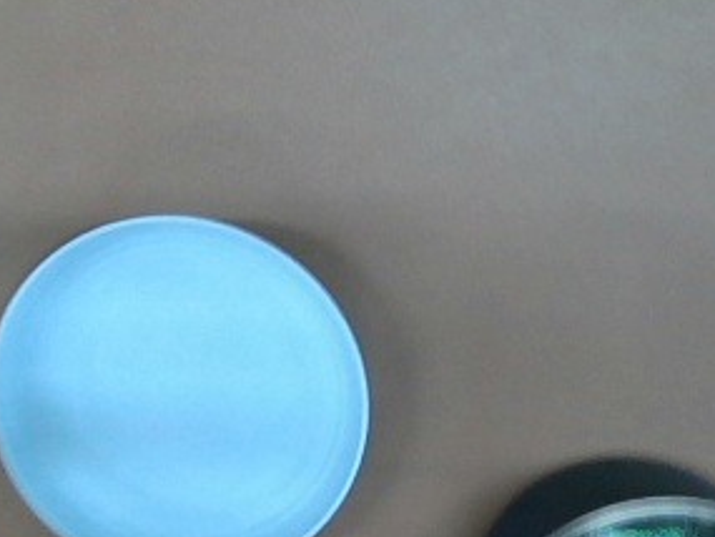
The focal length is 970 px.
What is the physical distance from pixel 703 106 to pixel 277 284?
0.223m

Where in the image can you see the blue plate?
(179, 397)

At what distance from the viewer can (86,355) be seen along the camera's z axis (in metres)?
0.507

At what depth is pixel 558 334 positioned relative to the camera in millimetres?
503

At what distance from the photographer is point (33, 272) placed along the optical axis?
50.8 cm

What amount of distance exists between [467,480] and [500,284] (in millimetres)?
106

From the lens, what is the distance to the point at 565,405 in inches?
19.98

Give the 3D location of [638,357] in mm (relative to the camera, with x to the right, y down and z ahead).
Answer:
(142, 47, 503)

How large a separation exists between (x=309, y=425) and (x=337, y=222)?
0.108 m

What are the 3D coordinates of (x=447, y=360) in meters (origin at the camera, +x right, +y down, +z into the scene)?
(0.046, 0.049, 0.507)

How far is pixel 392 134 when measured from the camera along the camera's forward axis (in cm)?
49.4

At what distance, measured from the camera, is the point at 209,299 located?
1.651 ft

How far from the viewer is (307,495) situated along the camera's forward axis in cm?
51.2

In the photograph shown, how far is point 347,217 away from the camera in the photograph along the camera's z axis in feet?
1.641

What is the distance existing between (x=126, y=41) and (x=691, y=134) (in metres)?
0.279
